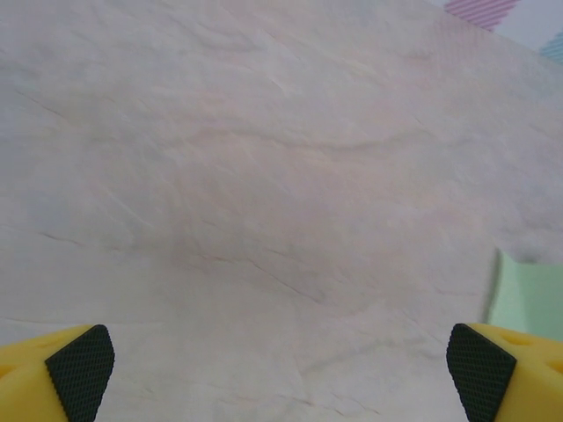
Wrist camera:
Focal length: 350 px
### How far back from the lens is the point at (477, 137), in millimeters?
398 mm

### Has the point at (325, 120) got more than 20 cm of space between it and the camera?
yes

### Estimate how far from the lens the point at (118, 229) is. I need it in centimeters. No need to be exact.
24 cm

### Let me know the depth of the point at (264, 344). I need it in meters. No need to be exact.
0.23 m

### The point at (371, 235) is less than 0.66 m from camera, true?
yes

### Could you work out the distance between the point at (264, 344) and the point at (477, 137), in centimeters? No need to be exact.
34 cm

